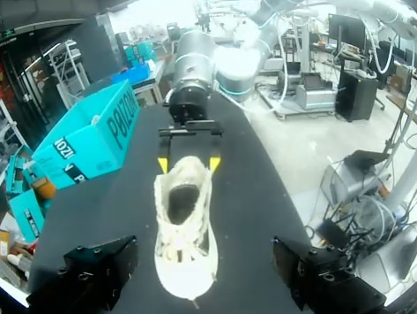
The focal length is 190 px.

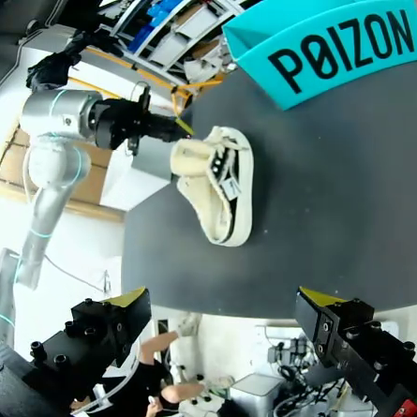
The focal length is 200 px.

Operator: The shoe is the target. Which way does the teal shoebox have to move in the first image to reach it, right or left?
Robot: Right.
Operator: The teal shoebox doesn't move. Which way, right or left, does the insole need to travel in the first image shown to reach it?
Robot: Left.
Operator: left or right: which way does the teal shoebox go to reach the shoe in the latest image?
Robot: Left.
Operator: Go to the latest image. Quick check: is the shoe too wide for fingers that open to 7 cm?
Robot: Yes.
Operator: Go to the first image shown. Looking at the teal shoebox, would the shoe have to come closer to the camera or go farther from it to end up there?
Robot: Farther.
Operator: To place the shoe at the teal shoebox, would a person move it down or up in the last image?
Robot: Up.
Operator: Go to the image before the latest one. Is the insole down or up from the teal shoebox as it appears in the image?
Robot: Down.
